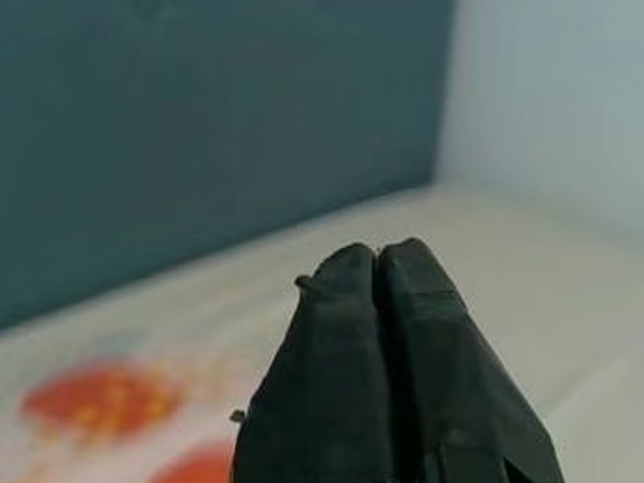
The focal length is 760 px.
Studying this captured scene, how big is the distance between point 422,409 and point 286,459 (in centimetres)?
1.4

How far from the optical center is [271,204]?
2.756ft

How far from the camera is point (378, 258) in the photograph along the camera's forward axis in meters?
0.10

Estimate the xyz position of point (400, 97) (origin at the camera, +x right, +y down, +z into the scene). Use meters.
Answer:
(0.097, -0.178, 0.929)

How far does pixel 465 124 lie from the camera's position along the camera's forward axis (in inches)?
38.83

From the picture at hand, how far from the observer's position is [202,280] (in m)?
0.79

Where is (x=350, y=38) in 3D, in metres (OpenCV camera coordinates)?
(0.032, -0.231, 0.846)

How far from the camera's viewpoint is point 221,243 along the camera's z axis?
811mm

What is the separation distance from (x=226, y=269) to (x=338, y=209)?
173 mm

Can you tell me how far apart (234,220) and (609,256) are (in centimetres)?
42.0

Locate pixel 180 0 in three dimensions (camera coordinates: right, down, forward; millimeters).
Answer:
(-133, -226, 695)

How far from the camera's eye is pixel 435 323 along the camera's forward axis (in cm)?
8.3

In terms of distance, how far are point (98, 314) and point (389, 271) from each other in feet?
2.20

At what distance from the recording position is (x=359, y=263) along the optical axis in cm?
9.6

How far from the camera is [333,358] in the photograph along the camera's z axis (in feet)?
0.25

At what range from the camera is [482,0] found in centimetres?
92.5

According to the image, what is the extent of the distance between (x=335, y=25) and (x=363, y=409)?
2.616 ft
